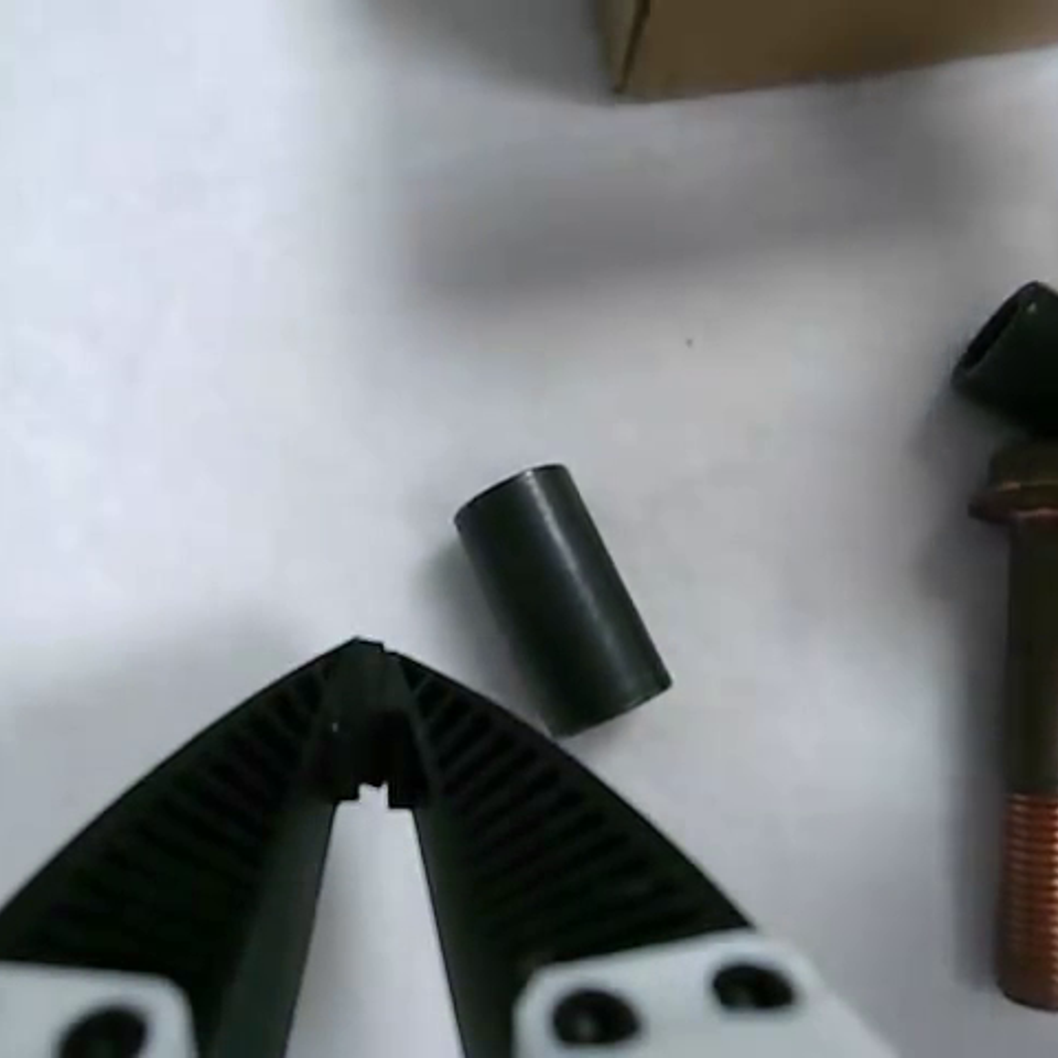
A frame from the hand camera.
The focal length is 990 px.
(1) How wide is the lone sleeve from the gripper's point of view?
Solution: 1.7 cm
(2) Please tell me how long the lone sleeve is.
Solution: 3.5 cm
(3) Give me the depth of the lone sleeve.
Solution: 13.4 cm
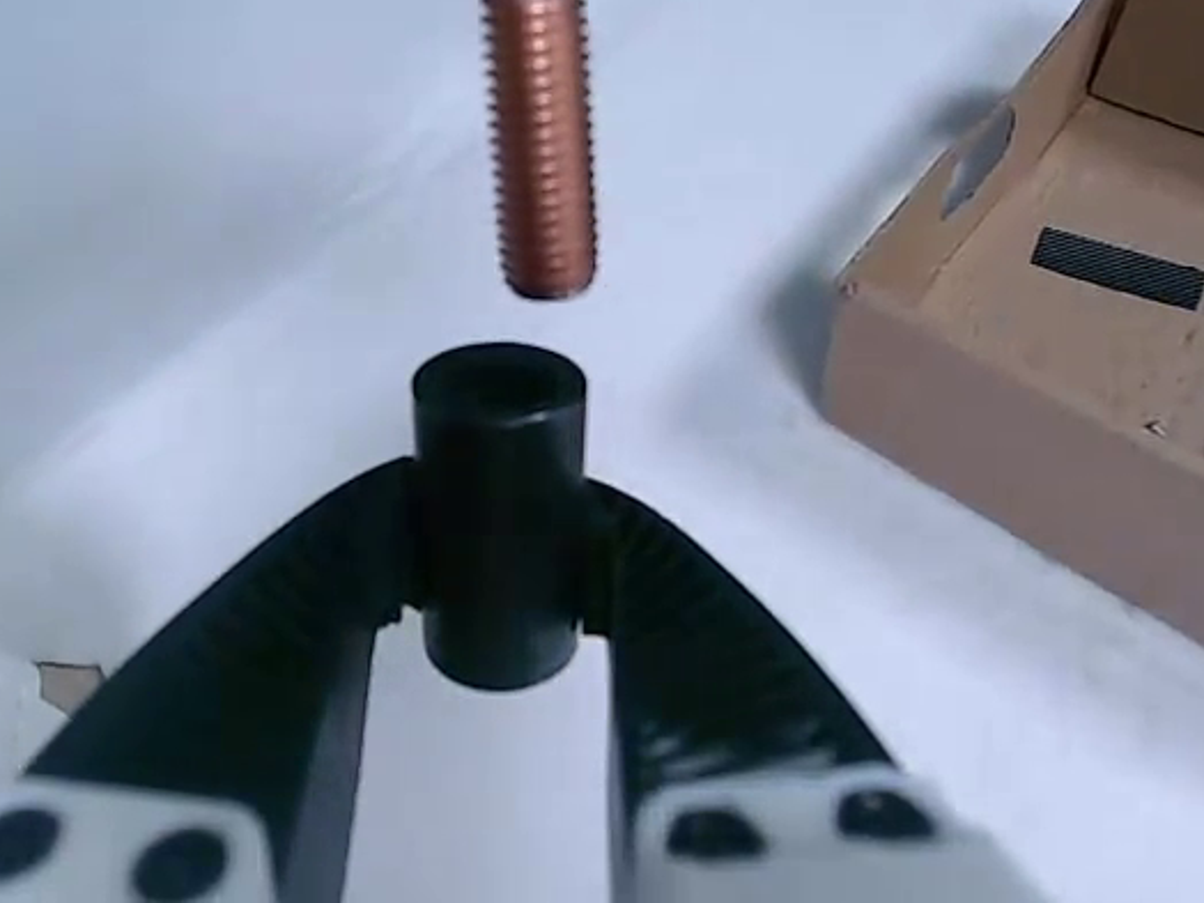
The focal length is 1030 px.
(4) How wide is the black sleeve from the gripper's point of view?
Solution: 2.3 cm
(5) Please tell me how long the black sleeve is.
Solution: 4.7 cm
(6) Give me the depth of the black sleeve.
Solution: 12.7 cm
